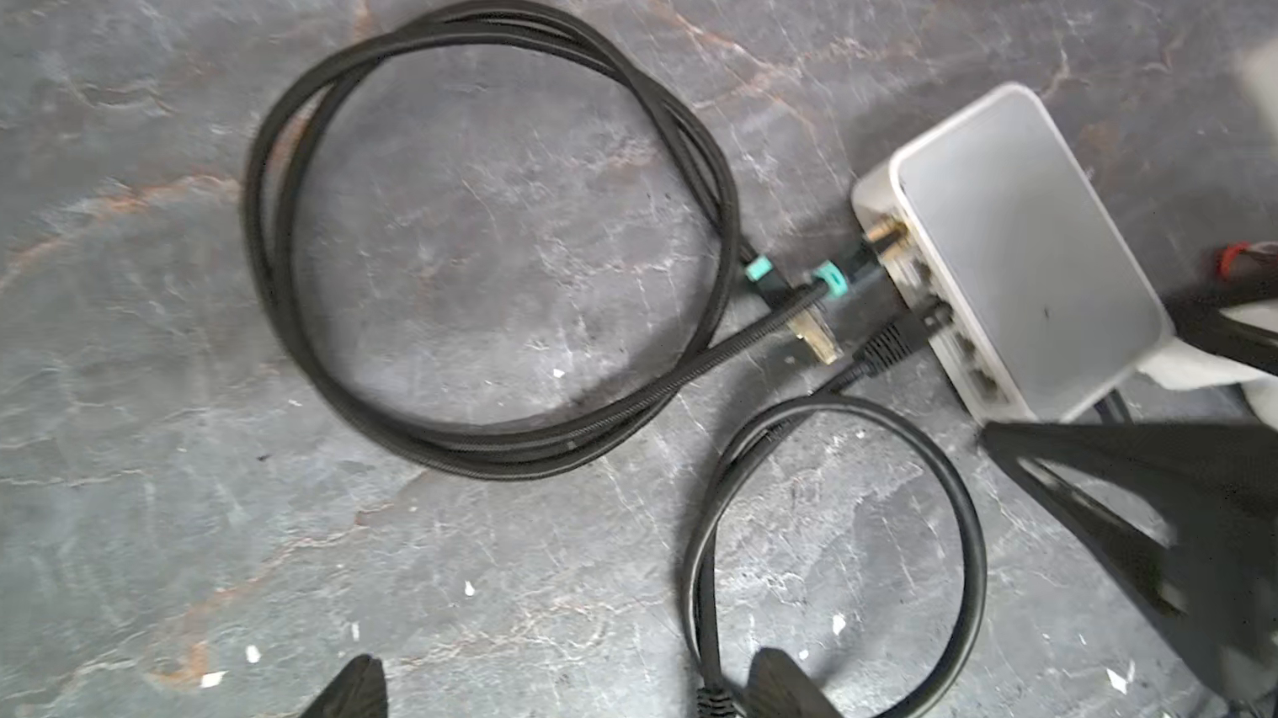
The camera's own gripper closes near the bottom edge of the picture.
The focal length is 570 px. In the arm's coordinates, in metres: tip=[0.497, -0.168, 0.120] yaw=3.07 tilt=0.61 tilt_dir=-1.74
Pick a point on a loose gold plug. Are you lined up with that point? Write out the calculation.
Loose gold plug: at (816, 337)
Going straight down, the gripper lands at: (539, 570)
Error right in the image ≈ 0.100 m
Error up in the image ≈ 0.076 m
Image right, in the arm's axes = (cos(yaw), sin(yaw)) = (cos(3.07), sin(3.07)) = (-0.997, 0.072)
Image up, in the arm's axes = (-sin(yaw), cos(yaw)) = (-0.072, -0.997)
Move = error right × image right + error up × image up = 0.100 × (-0.997, 0.072) + 0.076 × (-0.072, -0.997) = (-0.105, -0.069) m
Goal = tip + move = (0.497, -0.168) + (-0.105, -0.069) = (0.392, -0.237) m
Length of the move = √((-0.105)² + (-0.069)²) = 0.126 m
Lined up (within 0.02 m)? 0.126 ≥ 0.02, so no
